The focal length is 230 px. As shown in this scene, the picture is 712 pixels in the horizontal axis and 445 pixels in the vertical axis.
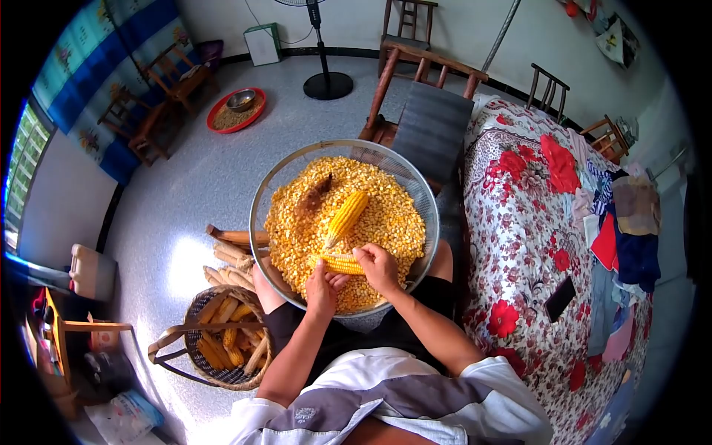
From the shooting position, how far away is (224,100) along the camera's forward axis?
1.37 m

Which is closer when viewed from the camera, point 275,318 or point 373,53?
point 275,318

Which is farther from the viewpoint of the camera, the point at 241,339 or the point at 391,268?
the point at 241,339

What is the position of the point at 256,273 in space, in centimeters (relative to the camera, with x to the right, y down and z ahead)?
(-26.2, 13.2, 56.7)

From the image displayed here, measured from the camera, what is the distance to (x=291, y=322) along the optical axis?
0.52 m

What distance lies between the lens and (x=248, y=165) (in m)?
1.20

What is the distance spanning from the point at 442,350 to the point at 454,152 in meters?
0.66

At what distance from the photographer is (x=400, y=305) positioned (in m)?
0.45

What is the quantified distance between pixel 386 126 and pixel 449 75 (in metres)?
1.37

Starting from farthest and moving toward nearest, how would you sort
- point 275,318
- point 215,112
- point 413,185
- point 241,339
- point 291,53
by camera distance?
point 291,53 > point 215,112 > point 241,339 > point 413,185 > point 275,318

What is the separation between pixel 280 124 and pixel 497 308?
148.5 cm

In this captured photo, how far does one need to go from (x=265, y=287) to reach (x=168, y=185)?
4.281 ft

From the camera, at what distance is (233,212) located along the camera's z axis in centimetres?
110.3

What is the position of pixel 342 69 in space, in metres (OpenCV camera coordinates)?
(-0.094, -1.277, 1.566)

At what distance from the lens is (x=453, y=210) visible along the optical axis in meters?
1.10

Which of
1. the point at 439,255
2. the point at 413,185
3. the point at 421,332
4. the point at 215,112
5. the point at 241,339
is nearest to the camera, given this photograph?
the point at 421,332

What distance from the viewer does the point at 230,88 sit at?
1529 millimetres

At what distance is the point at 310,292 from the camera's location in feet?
1.57

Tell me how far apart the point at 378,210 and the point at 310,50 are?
1.87m

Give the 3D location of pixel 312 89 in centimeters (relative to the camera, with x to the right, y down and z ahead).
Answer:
(-30.6, -99.1, 145.1)

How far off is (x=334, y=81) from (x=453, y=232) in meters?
1.35

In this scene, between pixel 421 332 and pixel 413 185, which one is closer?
pixel 421 332

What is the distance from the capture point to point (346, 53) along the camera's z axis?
1532 millimetres
